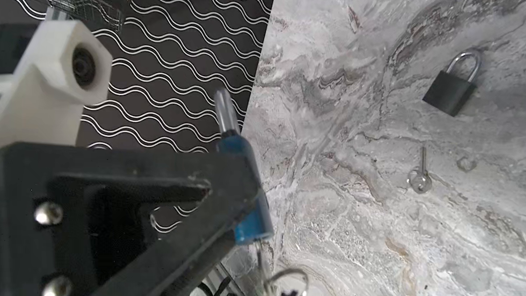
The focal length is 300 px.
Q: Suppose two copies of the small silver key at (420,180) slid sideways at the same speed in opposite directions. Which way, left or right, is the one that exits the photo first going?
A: right
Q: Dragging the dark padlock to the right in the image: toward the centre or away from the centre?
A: away from the centre
